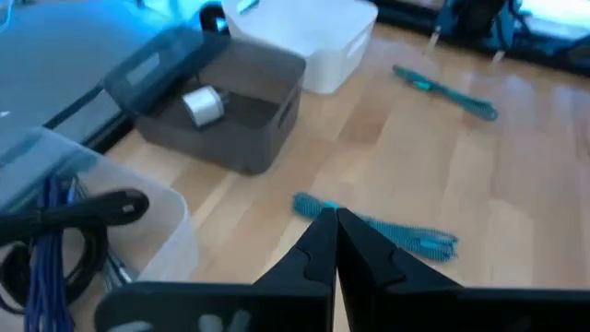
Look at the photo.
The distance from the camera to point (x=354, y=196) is 33.4 cm.
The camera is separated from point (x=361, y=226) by 8.7 cm.
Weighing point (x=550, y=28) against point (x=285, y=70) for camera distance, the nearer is point (x=285, y=70).
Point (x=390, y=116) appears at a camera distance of 41.1 cm.
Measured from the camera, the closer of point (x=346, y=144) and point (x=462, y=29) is point (x=346, y=144).
